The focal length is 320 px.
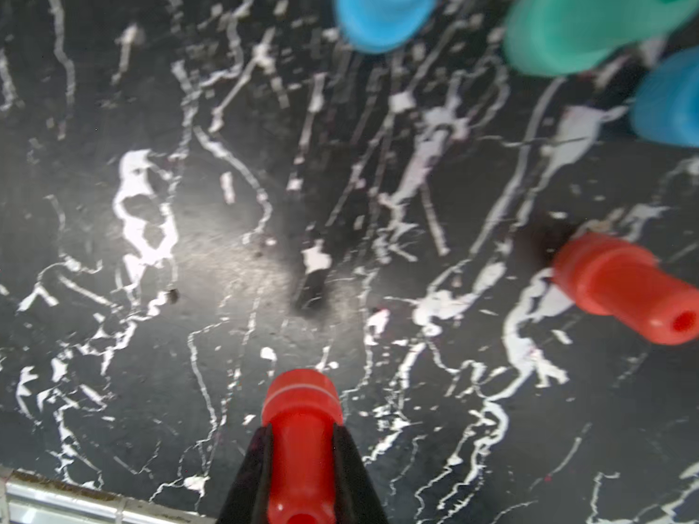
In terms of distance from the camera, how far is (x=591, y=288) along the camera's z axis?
0.414ft

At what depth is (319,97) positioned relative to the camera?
108 millimetres

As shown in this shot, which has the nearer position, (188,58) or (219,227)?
(188,58)

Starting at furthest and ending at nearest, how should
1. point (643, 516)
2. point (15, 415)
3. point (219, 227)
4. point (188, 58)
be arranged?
1. point (643, 516)
2. point (15, 415)
3. point (219, 227)
4. point (188, 58)

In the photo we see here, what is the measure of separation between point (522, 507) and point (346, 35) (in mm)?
247

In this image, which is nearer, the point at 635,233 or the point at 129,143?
the point at 129,143

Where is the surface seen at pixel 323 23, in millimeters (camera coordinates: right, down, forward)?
(-9, -71, 100)

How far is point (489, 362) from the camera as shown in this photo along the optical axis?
15.7 cm

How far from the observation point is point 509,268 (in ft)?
0.457

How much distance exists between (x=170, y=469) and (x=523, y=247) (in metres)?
0.214

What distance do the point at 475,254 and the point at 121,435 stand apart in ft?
0.664

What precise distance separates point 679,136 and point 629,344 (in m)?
0.088

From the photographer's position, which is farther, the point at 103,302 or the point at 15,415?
the point at 15,415

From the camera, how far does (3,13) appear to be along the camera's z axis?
8.8 centimetres

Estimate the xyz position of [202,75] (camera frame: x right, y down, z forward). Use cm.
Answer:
(-5.0, -5.9, 10.1)

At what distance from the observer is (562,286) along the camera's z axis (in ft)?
0.447

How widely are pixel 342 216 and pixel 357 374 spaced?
2.92 inches

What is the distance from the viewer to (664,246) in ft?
0.463

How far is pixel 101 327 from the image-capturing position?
13.4cm

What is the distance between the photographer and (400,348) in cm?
15.0

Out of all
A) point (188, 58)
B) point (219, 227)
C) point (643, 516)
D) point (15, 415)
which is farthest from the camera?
point (643, 516)

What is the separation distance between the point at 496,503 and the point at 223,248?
8.17 inches

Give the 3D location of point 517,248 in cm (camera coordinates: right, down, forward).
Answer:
(6.5, -0.5, 13.6)
